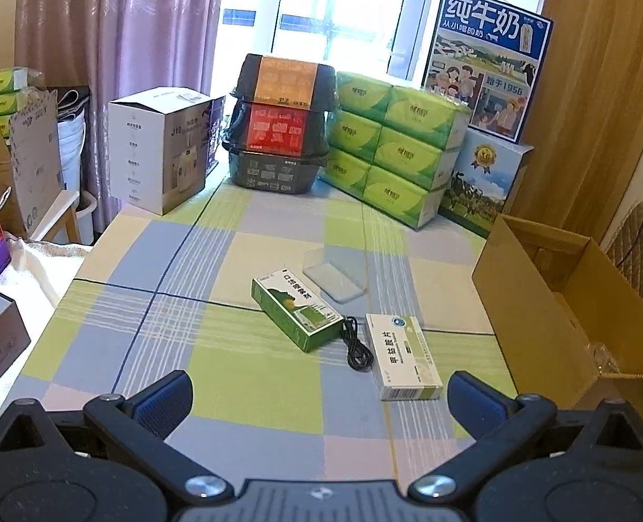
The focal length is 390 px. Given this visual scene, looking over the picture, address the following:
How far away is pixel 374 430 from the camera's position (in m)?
0.371

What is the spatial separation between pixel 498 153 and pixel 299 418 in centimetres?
60.8

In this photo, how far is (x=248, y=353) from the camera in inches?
16.89

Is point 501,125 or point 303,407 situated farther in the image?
point 501,125

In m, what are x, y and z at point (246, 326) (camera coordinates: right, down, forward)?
(-0.091, 0.078, 0.464)

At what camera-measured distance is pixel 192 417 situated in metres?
0.346

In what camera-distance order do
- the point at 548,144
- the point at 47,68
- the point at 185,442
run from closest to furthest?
the point at 185,442 < the point at 548,144 < the point at 47,68

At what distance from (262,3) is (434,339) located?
1.607 m

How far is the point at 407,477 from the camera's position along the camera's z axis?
329 millimetres

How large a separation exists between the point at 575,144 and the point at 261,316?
2.896ft

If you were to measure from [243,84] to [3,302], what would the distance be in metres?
0.626

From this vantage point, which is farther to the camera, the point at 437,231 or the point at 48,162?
the point at 48,162

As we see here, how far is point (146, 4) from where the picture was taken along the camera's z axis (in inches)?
47.72

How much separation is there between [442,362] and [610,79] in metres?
0.864

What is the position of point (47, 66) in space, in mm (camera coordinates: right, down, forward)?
(-1247, -908, 1308)

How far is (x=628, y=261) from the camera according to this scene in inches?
32.49

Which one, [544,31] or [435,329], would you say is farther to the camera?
[544,31]

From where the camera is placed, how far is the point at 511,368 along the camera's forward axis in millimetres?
464

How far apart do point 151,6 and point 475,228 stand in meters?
1.452

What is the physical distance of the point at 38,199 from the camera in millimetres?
1040

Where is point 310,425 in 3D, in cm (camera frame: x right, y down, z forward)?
(-1.0, 16.2, 36.6)

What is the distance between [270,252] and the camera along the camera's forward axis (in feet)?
1.948

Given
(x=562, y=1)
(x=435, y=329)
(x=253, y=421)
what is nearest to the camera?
(x=253, y=421)
